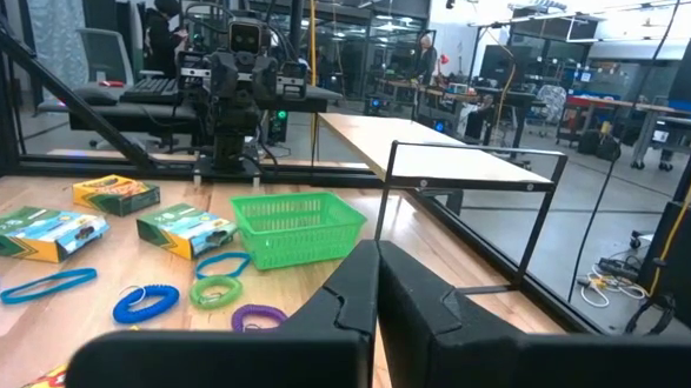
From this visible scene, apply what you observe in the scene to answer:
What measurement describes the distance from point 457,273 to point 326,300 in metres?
0.460

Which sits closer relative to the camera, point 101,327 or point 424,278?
point 424,278

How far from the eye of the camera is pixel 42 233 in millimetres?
420

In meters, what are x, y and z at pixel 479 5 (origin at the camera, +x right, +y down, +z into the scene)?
(1.405, -1.976, 3.945)

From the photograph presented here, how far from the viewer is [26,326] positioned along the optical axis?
0.324 meters

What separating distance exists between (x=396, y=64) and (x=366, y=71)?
12.84 inches

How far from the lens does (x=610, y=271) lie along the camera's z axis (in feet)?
7.497

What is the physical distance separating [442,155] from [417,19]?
4036mm

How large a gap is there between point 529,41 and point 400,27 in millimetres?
1339

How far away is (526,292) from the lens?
0.466 meters

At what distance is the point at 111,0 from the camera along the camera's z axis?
10.738 ft

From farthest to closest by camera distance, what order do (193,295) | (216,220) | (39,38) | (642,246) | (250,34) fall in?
1. (39,38)
2. (642,246)
3. (250,34)
4. (216,220)
5. (193,295)

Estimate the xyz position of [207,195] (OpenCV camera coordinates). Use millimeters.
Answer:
(-231, 3, 643)

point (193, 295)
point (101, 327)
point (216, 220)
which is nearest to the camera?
point (101, 327)

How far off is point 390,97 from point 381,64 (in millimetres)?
364

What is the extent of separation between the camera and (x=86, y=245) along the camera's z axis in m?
0.454

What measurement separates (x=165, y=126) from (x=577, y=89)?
4.159 m

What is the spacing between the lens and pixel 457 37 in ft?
13.358

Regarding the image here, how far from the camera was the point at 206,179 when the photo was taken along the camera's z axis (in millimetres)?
716

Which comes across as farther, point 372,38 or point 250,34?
point 372,38

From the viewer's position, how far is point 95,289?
14.92 inches

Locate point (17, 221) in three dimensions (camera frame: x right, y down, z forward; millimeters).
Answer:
(-378, 32, 437)

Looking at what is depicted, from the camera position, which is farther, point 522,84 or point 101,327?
point 522,84
